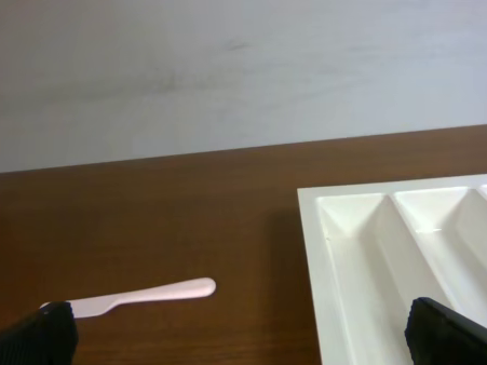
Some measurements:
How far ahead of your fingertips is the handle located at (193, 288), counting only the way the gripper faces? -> 188 mm forward.
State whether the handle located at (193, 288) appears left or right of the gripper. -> Pretty sure it's left.
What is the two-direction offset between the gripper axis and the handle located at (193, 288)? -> Move the gripper 48 mm left and 154 mm down.
